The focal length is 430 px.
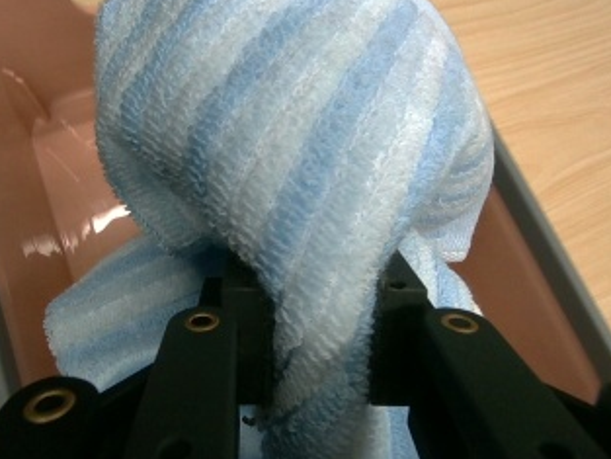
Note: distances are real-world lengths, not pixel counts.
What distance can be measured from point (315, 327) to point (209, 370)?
0.024 metres

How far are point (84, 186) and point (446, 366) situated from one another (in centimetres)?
21.4

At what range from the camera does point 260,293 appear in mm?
81

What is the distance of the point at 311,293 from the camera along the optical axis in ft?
0.257

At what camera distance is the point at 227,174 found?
0.081 m

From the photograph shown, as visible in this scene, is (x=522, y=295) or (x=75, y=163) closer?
(x=522, y=295)

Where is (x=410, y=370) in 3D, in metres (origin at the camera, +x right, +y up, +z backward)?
(0.019, -0.026, -0.080)

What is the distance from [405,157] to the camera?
0.083 meters

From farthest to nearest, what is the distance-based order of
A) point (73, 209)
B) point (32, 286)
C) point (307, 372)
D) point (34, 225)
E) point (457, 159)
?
point (73, 209), point (34, 225), point (32, 286), point (457, 159), point (307, 372)

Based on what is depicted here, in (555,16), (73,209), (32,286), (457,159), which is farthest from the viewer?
(555,16)

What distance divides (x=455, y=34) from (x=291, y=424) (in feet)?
1.019

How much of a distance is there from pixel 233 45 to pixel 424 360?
0.222ft

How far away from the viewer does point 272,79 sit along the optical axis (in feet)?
0.267

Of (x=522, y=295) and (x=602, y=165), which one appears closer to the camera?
(x=522, y=295)

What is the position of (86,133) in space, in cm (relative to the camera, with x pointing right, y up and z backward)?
(-12.3, 5.4, -22.8)

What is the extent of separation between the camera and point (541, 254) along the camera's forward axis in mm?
173

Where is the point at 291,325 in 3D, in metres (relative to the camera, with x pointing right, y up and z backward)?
(-0.003, -0.018, -0.079)

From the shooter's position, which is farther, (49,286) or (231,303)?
(49,286)

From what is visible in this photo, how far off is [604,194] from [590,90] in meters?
0.082

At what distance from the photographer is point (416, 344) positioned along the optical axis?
77 mm

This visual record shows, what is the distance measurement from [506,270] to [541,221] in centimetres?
2.9

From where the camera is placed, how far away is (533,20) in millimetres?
334

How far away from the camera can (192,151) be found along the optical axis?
0.271 ft
